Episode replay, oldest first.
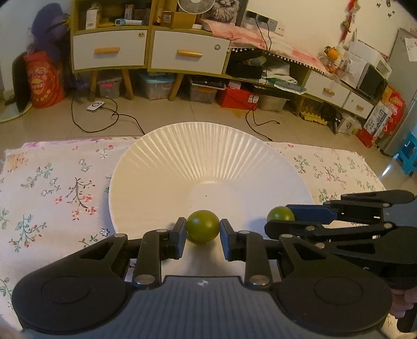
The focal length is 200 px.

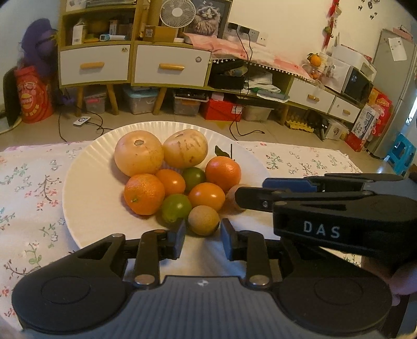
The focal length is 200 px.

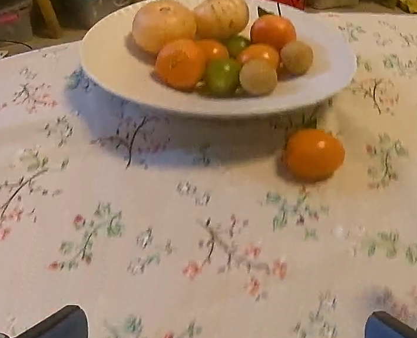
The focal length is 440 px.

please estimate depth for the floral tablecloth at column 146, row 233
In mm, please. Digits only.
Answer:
244
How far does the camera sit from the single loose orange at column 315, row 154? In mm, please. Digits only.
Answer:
269
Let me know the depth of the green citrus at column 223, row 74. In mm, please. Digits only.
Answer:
323
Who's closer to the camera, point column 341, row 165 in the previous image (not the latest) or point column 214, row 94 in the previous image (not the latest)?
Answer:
point column 341, row 165 in the previous image (not the latest)
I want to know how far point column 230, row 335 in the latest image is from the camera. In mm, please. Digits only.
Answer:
197
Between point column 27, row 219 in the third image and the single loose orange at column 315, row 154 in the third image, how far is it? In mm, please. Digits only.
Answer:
181
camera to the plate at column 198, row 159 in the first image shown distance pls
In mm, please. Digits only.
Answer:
236
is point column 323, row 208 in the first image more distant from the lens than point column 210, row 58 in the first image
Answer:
No
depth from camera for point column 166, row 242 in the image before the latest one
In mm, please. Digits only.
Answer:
104
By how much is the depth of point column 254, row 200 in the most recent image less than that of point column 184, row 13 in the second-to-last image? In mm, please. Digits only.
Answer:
468
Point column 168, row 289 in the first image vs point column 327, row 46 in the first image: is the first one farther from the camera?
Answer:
No
